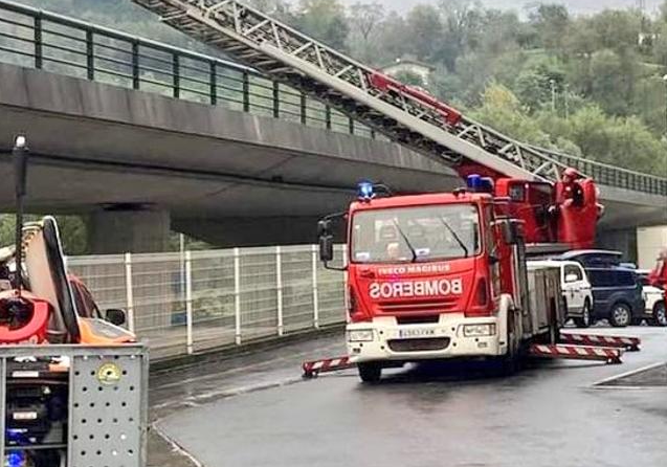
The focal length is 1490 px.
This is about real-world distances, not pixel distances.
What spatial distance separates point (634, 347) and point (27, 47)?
1116cm

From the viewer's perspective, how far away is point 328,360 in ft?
76.1

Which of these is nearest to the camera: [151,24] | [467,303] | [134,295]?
[467,303]

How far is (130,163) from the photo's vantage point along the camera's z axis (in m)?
30.7

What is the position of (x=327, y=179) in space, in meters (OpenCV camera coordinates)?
(-0.17, -1.45, 40.00)

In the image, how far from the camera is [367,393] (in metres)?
19.3

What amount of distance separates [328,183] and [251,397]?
71.7ft

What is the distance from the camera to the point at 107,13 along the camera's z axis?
39.7 meters

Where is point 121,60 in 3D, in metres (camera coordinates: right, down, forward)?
(-3.98, -3.27, 28.27)

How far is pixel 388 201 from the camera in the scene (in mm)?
20950

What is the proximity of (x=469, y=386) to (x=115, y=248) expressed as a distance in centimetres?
1848

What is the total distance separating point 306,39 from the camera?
2803 centimetres

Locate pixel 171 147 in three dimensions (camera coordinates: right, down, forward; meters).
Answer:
(-3.25, -1.74, 30.11)

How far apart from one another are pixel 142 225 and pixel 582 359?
16.5m

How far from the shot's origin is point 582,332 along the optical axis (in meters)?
31.9

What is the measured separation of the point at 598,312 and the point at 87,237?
13.9 metres

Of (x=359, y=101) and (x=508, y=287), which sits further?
(x=359, y=101)

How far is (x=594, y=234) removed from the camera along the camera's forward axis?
2681cm

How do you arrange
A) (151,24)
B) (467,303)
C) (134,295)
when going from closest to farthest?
1. (467,303)
2. (134,295)
3. (151,24)

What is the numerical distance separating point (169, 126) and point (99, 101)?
2.70 meters

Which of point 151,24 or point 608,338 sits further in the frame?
point 151,24

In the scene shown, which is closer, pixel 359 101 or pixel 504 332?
pixel 504 332

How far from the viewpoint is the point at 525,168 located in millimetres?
27691
